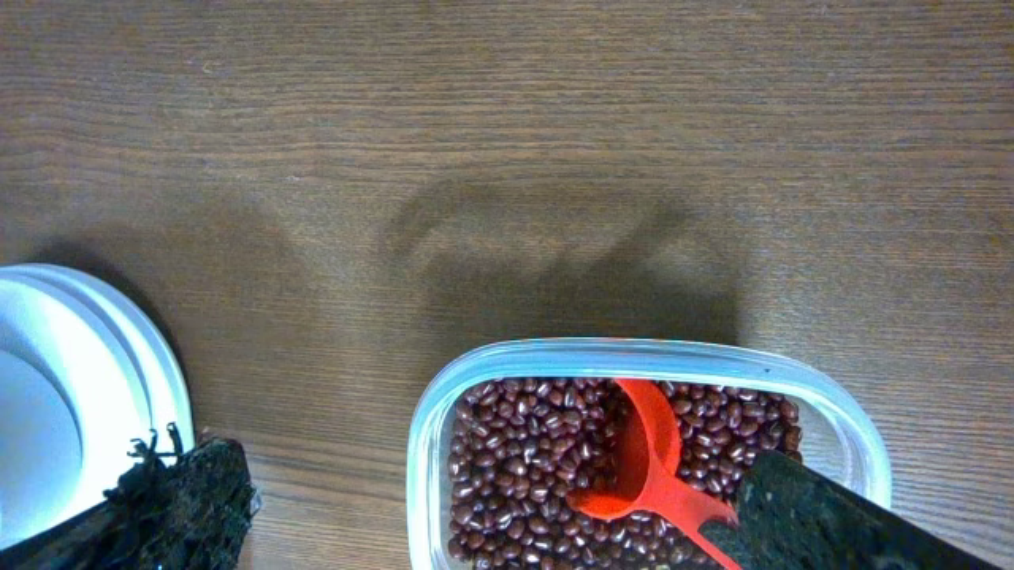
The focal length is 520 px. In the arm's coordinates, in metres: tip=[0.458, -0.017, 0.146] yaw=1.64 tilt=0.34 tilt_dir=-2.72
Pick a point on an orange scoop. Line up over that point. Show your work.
Orange scoop: pixel (650, 490)
Where the gripper would land: (533, 360)
Gap right in the picture ≈ 0.042 m
Gap up in the picture ≈ -0.049 m
Picture right, in the arm's axes = (cos(yaw), sin(yaw)) = (cos(1.64), sin(1.64)) = (-0.069, 0.998)
Picture up, in the arm's axes = (-sin(yaw), cos(yaw)) = (-0.998, -0.069)
Move = gap right · picture right + gap up · picture up = 0.042 · (-0.069, 0.998) + (-0.049) · (-0.998, -0.069) = (0.046, 0.045) m
Target = tip + move = (0.458, -0.017) + (0.046, 0.045) = (0.504, 0.028) m
Length of the move = √(0.046² + 0.045²) = 0.064 m
Lined up before moving (within 0.02 m)? 0.064 ≥ 0.02, so no
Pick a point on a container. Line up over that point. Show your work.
Container: pixel (843, 448)
Where the gripper would land: (533, 360)
Gap right in the picture ≈ 0.104 m
Gap up in the picture ≈ -0.029 m
Picture right, in the arm's axes = (cos(yaw), sin(yaw)) = (cos(1.64), sin(1.64)) = (-0.069, 0.998)
Picture up, in the arm's axes = (-sin(yaw), cos(yaw)) = (-0.998, -0.069)
Move = gap right · picture right + gap up · picture up = 0.104 · (-0.069, 0.998) + (-0.029) · (-0.998, -0.069) = (0.022, 0.106) m
Target = tip + move = (0.458, -0.017) + (0.022, 0.106) = (0.480, 0.089) m
Length of the move = √(0.022² + 0.106²) = 0.108 m
Lined up before moving (within 0.02 m)? 0.108 ≥ 0.02, so no
